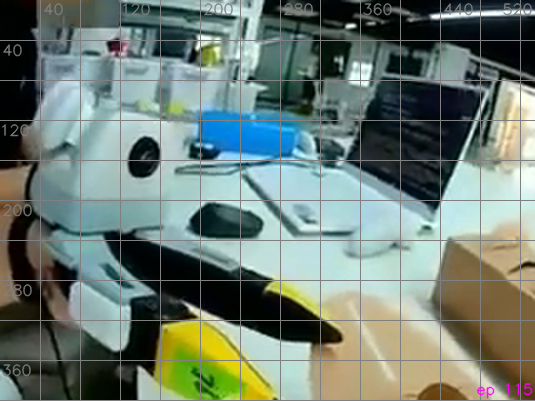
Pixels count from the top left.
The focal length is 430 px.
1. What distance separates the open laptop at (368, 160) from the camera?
88.8 cm.
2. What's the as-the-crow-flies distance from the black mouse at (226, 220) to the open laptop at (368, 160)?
43.5 cm.
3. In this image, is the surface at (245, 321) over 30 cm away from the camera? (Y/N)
N.
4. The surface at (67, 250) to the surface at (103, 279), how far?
2.8 cm.
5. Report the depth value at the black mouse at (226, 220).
56.4 cm.
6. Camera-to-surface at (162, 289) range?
24.0 cm.
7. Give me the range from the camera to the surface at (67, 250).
18.7 cm.
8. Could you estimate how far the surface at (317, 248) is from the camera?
56.5 cm.
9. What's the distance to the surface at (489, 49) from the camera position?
489.1 cm.
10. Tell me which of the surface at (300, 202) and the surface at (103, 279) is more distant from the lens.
The surface at (300, 202).
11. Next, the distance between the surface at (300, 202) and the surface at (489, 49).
546.0 cm.
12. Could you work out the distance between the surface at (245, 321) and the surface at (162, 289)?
5.3 cm.
